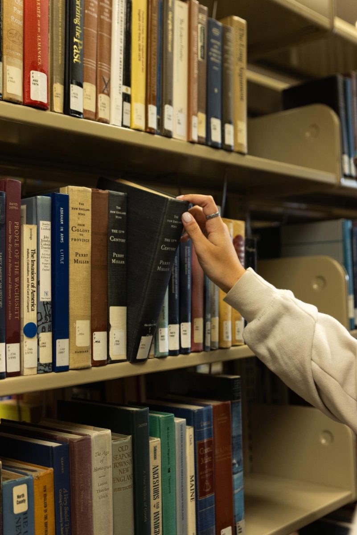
What's the distance from my viewpoint to the dark blue book at <60, 281>? In feet, please. -> roughly 3.6 ft
If you measured from the camera, would the tilted book at <147, 259> or the yellow book at <239, 80> be closer? -> the tilted book
If I'm looking through this camera, how far away is the tan book at <80, 275>? In feet, please. -> roughly 3.6 ft
What's the camera's distance to the red book at <197, 305>? In feet, please. -> roughly 4.2 ft
Estimate the camera's range to point <188, 386>. In feet, please. -> roughly 4.7 ft
Distance from camera to point <3, 216>: does it exceed 7 ft? (yes/no) -> no
Where along the depth axis is point <185, 144>, counting from the camera? In feet, please. -> roughly 4.1 ft
please estimate depth for point <223, 62>
In feet, please. -> roughly 4.3 ft
